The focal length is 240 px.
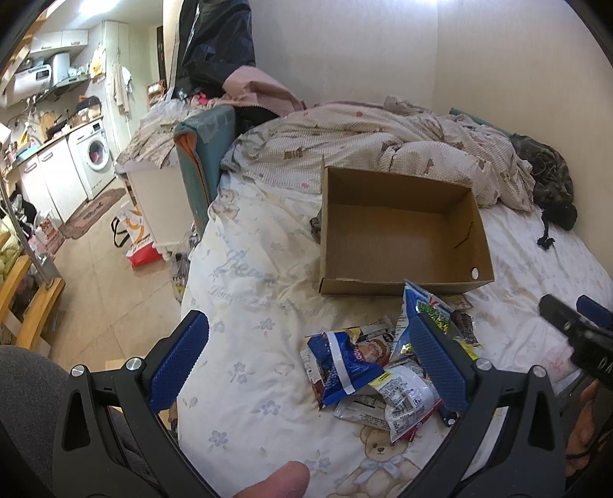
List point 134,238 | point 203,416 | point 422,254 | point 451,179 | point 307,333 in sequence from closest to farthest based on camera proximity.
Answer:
point 203,416 → point 307,333 → point 422,254 → point 451,179 → point 134,238

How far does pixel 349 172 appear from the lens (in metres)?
0.359

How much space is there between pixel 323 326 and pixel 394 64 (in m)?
1.877

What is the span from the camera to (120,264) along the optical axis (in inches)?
40.29

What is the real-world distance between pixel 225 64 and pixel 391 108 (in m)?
0.991

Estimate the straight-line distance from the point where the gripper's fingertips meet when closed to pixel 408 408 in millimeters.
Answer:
183

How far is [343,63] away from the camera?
1307mm

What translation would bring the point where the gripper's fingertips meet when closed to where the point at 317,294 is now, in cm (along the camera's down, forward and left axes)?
(4.2, 23.9, -1.5)

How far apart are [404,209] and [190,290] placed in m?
0.434

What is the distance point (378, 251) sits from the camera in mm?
404

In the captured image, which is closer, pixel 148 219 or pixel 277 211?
pixel 277 211

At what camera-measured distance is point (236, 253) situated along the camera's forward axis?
0.430m

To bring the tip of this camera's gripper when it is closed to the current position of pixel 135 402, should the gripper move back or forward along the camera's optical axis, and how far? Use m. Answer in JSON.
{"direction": "back", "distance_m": 0.087}

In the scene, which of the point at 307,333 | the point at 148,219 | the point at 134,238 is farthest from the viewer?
the point at 134,238

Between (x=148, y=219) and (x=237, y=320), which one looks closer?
(x=237, y=320)

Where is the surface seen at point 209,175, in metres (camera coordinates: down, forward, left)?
(-0.184, 0.566, 0.259)

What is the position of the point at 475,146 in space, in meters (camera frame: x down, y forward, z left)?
(-0.333, 0.598, -0.567)

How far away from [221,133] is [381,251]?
0.594 metres

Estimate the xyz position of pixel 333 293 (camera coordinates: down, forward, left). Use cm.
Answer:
(7.5, 36.0, -4.0)

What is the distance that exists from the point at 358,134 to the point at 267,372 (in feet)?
2.358

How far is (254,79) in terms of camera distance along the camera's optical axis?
82.3cm

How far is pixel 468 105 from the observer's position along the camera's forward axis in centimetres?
116.3

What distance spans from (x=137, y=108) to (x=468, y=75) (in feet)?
12.151

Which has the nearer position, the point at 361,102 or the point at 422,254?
the point at 422,254

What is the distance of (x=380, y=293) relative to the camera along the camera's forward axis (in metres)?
0.349

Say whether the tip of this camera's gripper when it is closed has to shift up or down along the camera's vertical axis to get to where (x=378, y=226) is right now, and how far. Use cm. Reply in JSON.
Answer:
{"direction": "up", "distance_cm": 6.9}

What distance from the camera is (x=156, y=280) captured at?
3.140 feet
